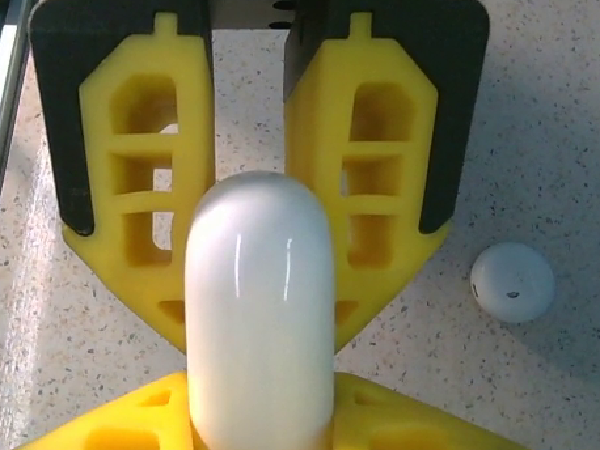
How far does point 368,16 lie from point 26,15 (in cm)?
33.1

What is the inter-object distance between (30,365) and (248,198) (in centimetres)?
27.1

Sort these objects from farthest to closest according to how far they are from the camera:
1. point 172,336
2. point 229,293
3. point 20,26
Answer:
point 20,26
point 172,336
point 229,293

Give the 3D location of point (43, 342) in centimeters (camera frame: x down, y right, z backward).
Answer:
(6.8, -14.9, -28.6)

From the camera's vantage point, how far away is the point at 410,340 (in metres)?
0.322

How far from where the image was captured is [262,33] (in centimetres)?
34.8

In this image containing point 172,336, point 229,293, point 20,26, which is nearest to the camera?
point 229,293

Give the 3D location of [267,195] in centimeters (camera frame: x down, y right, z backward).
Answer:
(-0.4, -0.5, -7.3)

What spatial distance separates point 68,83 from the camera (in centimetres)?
7.6

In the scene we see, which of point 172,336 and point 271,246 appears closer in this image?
point 271,246

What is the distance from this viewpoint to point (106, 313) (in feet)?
0.969

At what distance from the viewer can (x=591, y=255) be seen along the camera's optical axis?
0.353 meters

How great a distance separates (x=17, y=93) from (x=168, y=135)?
0.293 meters

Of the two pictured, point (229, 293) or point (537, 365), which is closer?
point (229, 293)

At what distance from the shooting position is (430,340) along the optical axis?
1.063ft

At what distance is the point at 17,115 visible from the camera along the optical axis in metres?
0.310

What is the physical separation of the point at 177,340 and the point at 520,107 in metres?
0.341

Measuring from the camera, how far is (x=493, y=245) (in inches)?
12.96

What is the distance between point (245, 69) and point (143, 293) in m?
0.277

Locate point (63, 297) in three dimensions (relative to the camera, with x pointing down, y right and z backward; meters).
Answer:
(0.043, -0.140, -0.293)

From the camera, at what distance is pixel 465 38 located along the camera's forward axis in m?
0.080

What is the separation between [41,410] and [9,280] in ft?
0.253

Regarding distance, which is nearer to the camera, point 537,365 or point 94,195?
point 94,195
